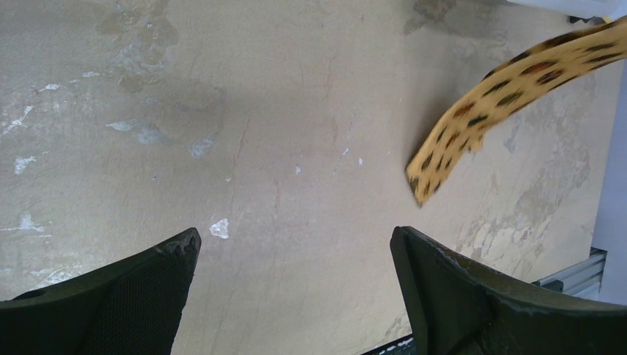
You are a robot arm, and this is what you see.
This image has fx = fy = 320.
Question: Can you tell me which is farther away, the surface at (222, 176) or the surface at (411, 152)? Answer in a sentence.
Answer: The surface at (411, 152) lies farther out.

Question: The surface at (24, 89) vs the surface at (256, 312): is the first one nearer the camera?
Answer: Yes.

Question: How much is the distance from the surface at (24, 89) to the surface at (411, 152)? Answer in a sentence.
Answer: They're about 33.1 cm apart.

